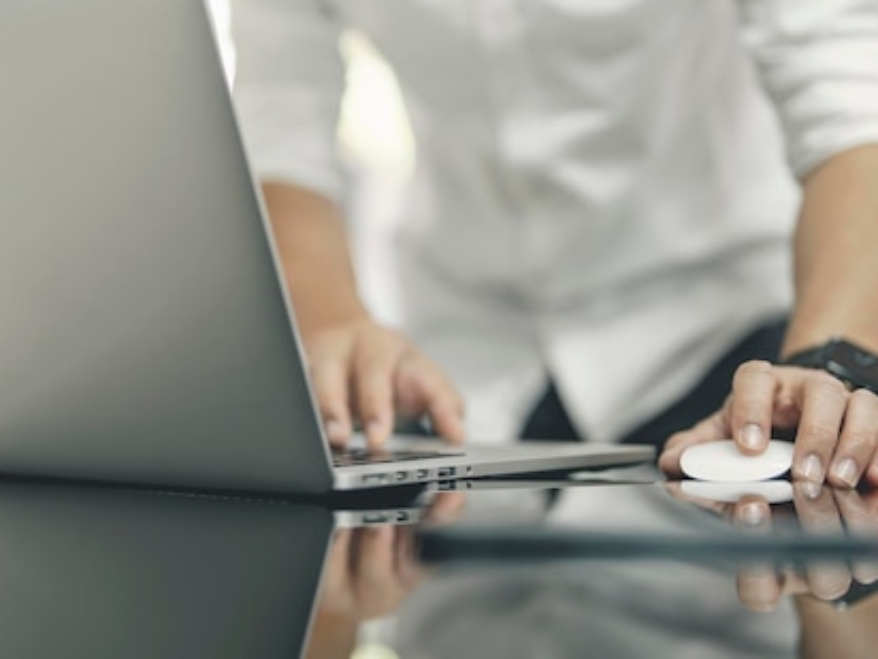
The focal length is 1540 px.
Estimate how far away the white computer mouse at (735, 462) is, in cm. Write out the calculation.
Edge pixels: (678, 461), (792, 461)
Real span ≈ 5.9 cm
Span in pixels = 792 − 678 = 114 px
Depth = focal length × real span ÷ span in pixels = 1540 × 5.9 ÷ 114 = 79.7 cm
